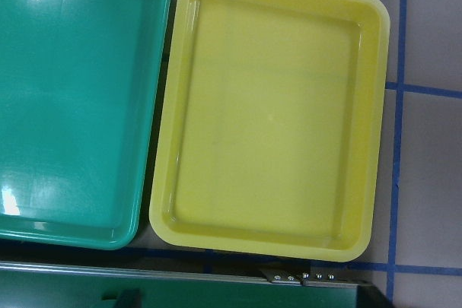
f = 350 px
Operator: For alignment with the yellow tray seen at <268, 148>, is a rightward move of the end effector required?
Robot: yes
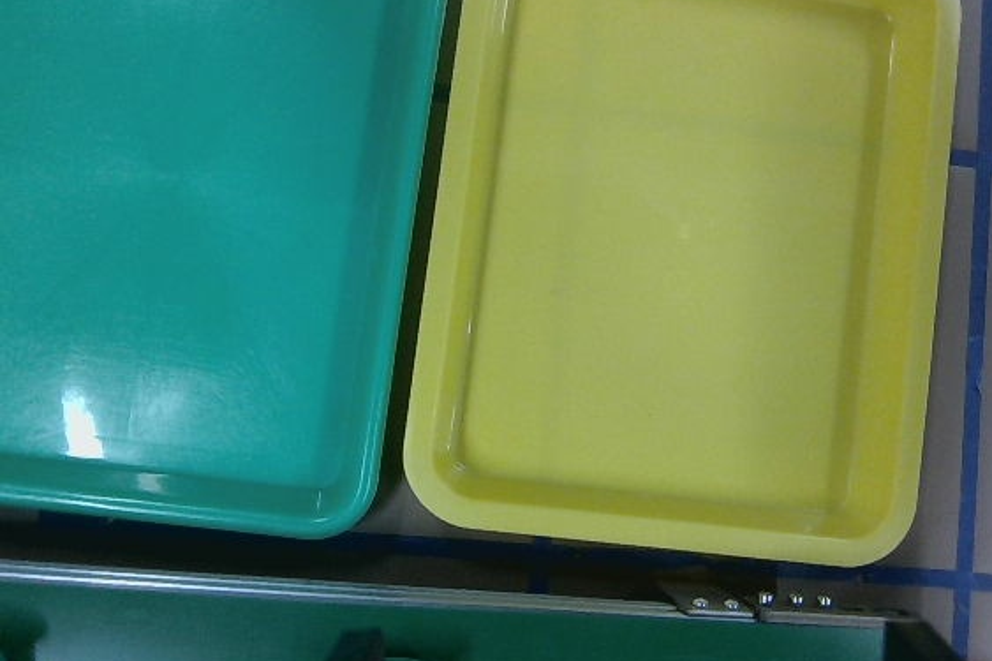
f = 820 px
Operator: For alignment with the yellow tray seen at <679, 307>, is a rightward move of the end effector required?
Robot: yes
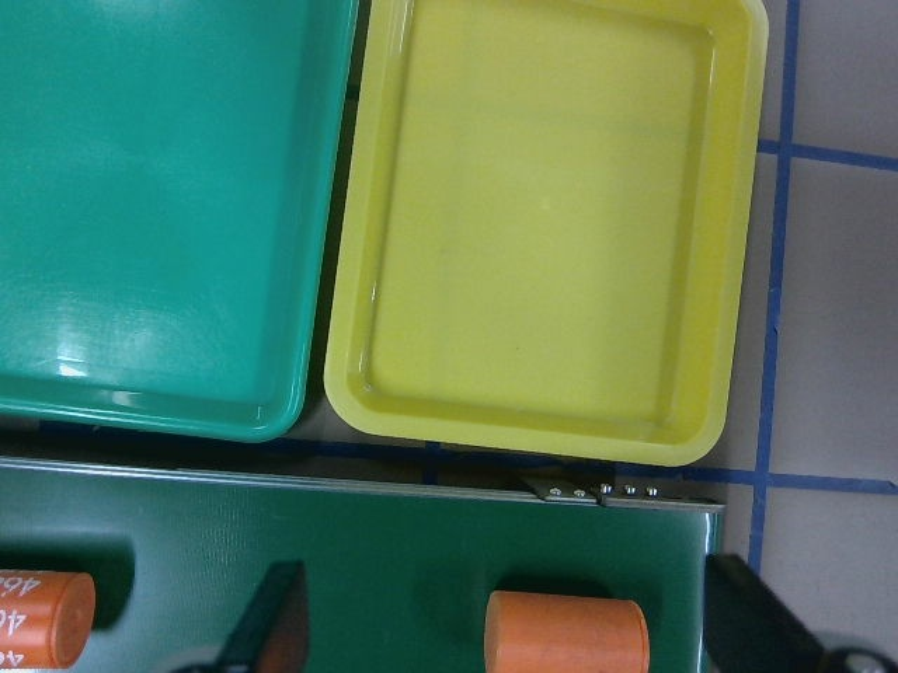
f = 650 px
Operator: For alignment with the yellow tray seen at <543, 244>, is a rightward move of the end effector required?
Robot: yes
